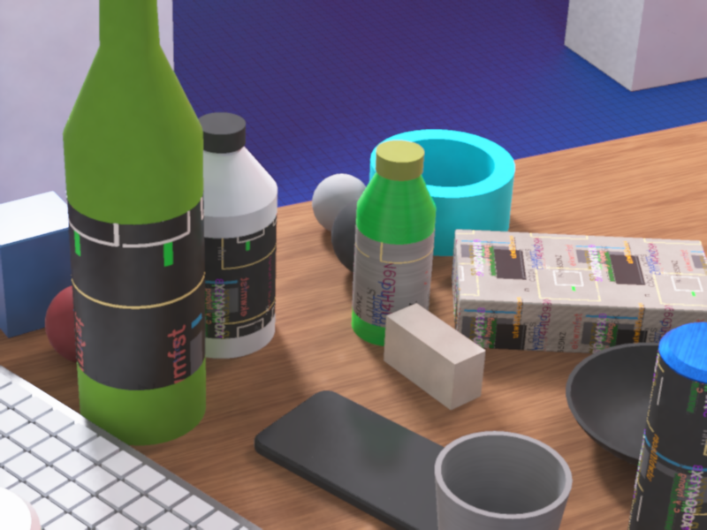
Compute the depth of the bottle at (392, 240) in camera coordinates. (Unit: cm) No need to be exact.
Approximately 98 cm.

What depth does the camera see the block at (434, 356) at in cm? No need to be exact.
Approximately 96 cm.

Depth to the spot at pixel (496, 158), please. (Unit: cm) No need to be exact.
Approximately 115 cm.

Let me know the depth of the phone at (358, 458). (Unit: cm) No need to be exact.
Approximately 91 cm.

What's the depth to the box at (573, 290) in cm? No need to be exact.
Approximately 102 cm.

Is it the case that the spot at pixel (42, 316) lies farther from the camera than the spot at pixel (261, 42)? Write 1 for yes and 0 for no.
0

